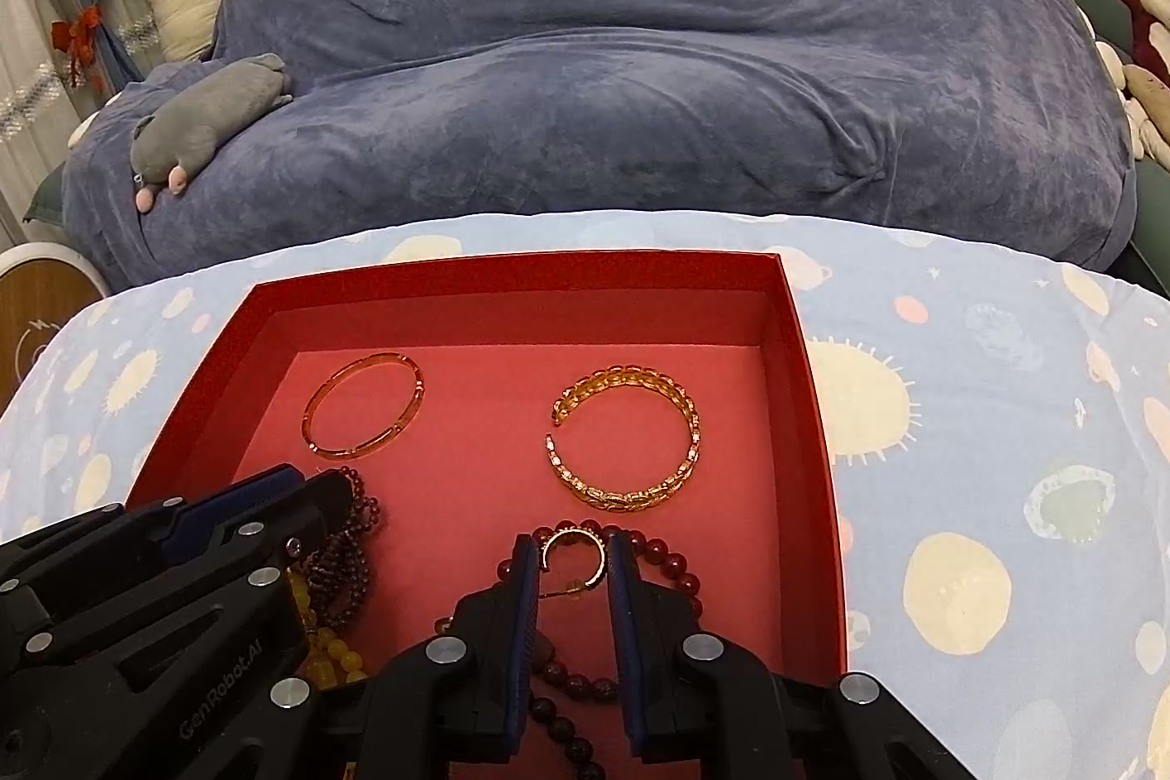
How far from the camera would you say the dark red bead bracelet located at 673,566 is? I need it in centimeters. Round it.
Its depth is about 15cm.
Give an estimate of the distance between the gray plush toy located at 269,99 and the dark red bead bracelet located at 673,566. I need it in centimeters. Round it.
I'd say 129cm.
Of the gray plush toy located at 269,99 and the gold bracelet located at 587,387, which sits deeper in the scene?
The gray plush toy lies farther out.
